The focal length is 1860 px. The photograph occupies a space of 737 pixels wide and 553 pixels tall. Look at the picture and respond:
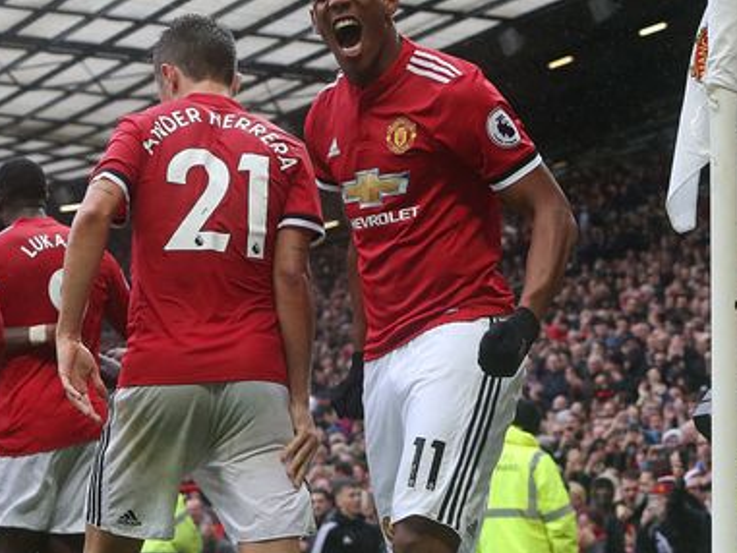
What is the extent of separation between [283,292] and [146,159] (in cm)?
53

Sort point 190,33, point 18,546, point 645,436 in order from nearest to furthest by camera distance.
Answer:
point 190,33 < point 18,546 < point 645,436

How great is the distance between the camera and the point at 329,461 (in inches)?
880

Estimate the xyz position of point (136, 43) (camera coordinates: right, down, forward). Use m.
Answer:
(-3.56, -3.57, 28.55)

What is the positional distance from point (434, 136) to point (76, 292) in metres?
1.03

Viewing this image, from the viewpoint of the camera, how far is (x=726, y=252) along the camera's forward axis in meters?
3.56

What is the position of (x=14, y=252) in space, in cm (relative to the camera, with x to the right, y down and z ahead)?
(-142, -10, 751)

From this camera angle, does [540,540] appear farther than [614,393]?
No

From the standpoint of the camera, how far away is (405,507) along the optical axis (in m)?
4.63

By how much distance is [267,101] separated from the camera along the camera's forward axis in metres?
31.9

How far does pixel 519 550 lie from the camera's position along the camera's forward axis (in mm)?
9734

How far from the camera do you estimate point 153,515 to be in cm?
502

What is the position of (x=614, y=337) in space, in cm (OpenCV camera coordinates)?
(308, 76, 2335)

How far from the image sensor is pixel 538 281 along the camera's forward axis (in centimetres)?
478

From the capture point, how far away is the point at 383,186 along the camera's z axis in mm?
4986

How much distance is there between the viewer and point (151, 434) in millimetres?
5023

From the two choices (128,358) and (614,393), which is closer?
(128,358)

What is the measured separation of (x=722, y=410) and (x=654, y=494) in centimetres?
1027

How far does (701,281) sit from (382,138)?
63.3 ft

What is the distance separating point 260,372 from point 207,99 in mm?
828

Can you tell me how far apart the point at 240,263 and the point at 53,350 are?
2419 mm

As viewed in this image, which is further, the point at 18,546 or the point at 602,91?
the point at 602,91

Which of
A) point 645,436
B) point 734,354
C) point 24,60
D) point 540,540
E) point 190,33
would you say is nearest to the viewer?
point 734,354
